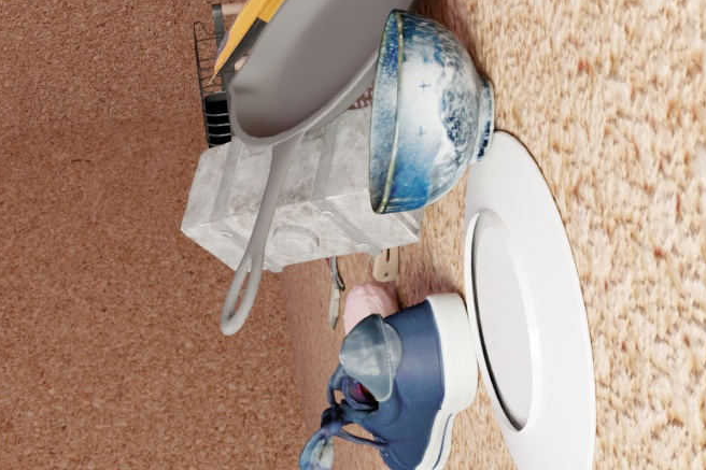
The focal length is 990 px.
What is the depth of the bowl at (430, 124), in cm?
55.3
